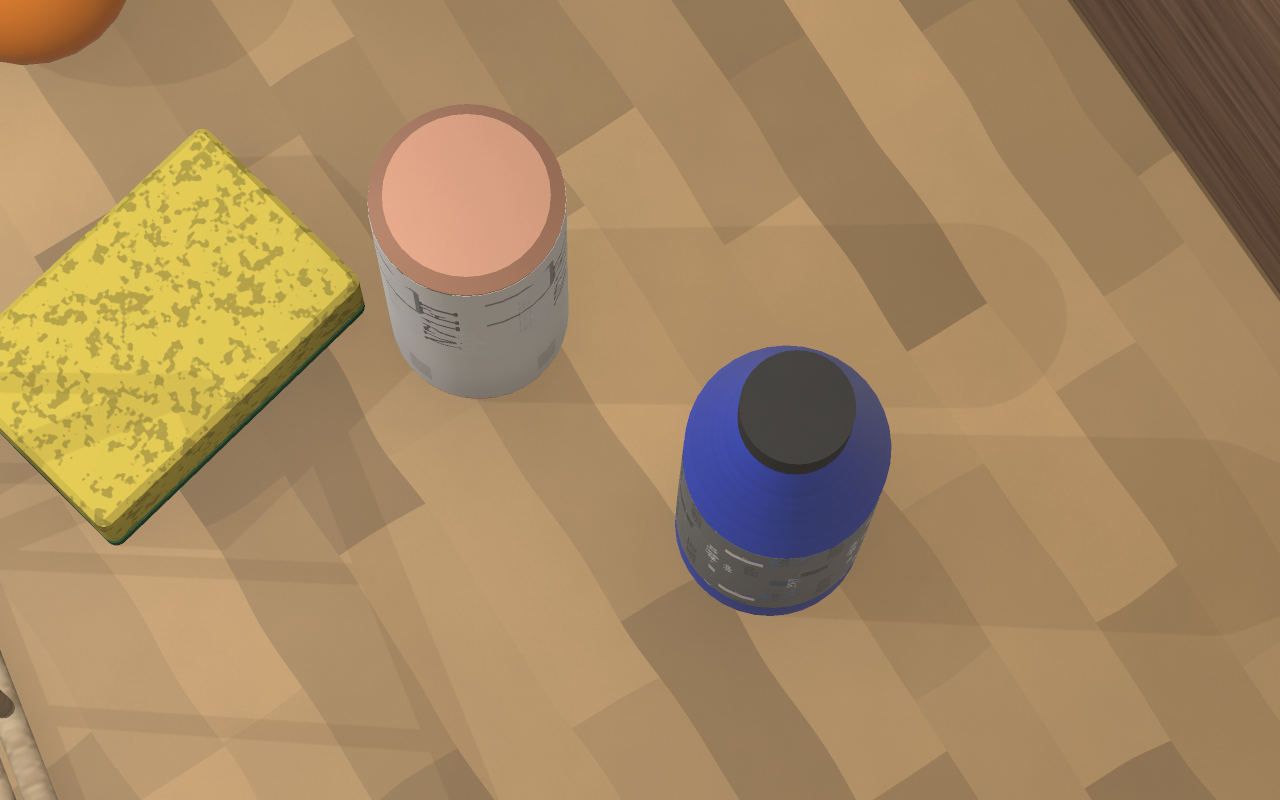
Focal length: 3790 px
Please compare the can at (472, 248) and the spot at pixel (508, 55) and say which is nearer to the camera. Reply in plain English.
Of the can at (472, 248) and the spot at pixel (508, 55), the camera is closer to the can at (472, 248).
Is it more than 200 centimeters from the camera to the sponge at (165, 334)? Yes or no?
no
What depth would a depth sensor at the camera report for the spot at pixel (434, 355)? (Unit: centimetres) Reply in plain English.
The depth of the spot at pixel (434, 355) is 108.6 centimeters.
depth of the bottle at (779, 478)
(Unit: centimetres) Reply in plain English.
The scene depth at the bottle at (779, 478) is 98.8 centimeters.
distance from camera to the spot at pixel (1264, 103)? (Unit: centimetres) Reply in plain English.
The scene depth at the spot at pixel (1264, 103) is 116.6 centimeters.
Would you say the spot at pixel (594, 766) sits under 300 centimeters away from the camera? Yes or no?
yes
